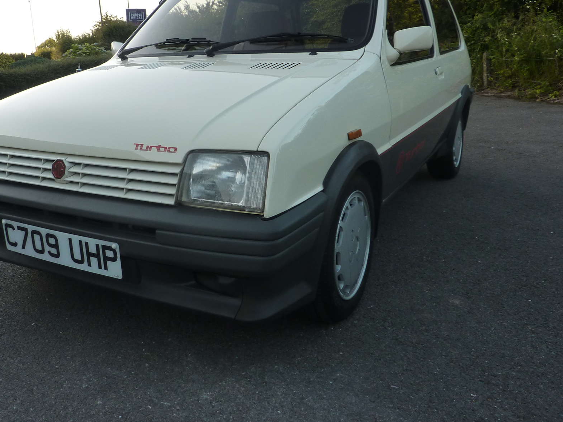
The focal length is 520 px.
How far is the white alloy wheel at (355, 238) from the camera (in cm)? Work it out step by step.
Opposite edges: (358, 190), (347, 300)
Real size ≈ 39.0 cm
Size in pixels = sqrt((358 - 347)^2 + (300 - 190)^2) = 111 px
Distance = focal length * real size / size in pixels = 520 * 39.0 / 111 = 182.7 cm
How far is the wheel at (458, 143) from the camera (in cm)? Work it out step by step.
Opposite edges: (460, 120), (456, 173)
Real size ≈ 37.6 cm
Size in pixels = sqrt((460 - 456)^2 + (173 - 120)^2) = 53 px
Distance = focal length * real size / size in pixels = 520 * 37.6 / 53 = 368.9 cm
